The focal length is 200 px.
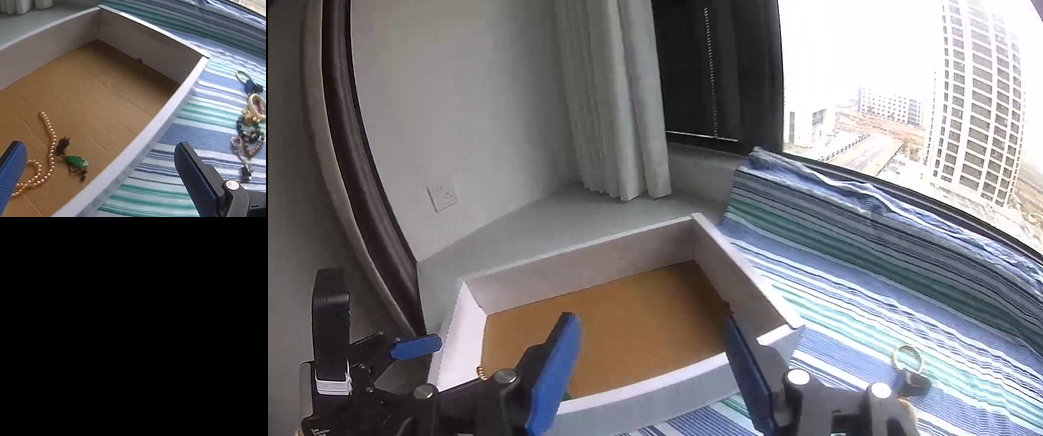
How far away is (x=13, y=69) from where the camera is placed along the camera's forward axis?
0.348 meters

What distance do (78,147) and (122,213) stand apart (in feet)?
0.422

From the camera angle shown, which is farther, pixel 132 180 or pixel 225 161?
pixel 225 161

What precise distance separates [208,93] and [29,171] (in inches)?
16.66

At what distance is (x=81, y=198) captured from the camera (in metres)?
0.172

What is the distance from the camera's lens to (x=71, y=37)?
1.444 ft

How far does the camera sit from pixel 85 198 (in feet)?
0.565

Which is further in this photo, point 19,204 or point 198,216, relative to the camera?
point 198,216

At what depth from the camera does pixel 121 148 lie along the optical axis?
0.326 m

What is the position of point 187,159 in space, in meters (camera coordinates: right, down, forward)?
(0.030, 0.027, 0.100)

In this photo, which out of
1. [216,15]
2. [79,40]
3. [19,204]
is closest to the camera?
[19,204]

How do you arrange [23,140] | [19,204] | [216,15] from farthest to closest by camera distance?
1. [216,15]
2. [23,140]
3. [19,204]

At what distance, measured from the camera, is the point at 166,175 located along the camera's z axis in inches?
12.20

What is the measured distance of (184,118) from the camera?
396mm

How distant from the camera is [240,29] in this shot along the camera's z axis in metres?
0.636

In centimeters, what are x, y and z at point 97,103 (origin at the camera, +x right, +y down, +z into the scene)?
(-6.9, -0.9, 37.8)

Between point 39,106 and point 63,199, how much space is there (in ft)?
0.605

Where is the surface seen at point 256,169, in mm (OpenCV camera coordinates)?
(266, 132, 342)

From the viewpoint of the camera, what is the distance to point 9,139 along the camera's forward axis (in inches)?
11.36

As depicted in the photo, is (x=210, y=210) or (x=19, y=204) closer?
(x=210, y=210)

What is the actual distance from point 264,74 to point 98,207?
68.2 cm

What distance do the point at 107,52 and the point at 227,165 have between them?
0.389m

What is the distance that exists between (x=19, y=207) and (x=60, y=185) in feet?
0.236
